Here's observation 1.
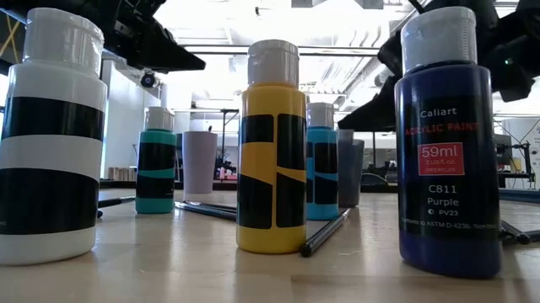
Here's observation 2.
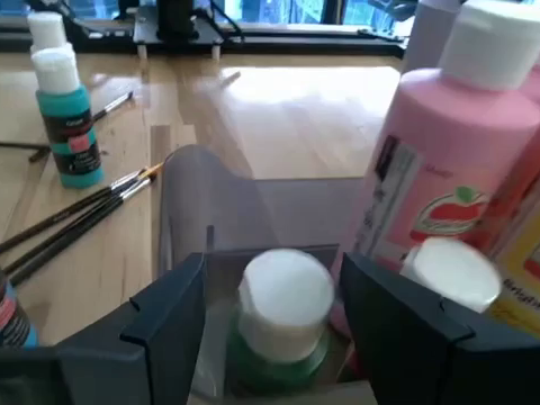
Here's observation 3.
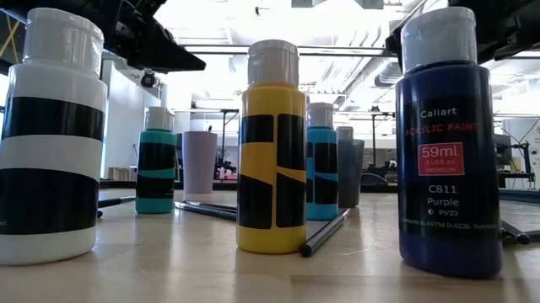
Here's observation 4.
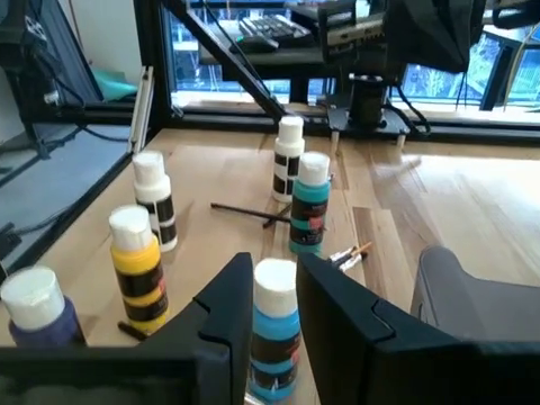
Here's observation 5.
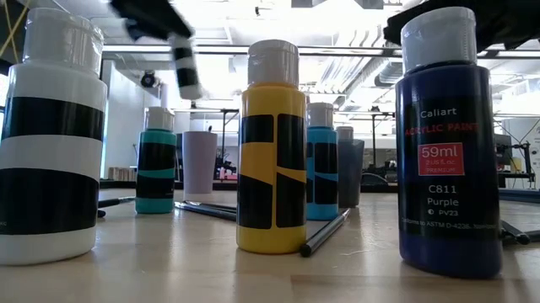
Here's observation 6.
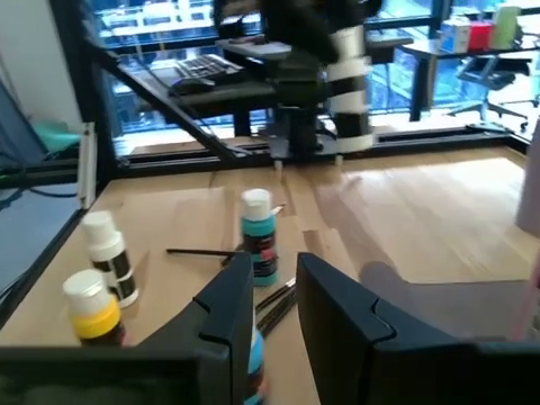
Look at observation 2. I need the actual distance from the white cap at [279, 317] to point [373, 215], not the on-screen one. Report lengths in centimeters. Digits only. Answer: 6.6
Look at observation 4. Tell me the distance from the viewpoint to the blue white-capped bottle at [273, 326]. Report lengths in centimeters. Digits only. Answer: 20.3
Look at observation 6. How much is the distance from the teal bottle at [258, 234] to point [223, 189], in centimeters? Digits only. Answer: 25.4
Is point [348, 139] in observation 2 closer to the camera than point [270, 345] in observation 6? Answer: No
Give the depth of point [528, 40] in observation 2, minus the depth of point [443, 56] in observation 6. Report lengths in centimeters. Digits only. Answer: -203.1
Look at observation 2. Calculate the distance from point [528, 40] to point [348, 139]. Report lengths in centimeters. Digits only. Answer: 28.1
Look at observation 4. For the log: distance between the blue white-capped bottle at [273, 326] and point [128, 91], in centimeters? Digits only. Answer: 360.3
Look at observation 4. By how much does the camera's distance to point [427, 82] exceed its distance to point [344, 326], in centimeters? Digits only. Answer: 319.2
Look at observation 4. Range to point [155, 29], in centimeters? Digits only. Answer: 56.8
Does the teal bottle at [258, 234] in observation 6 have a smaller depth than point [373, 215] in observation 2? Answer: No
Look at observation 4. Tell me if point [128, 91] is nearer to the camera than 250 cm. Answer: No
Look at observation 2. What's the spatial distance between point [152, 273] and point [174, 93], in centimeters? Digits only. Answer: 27.8
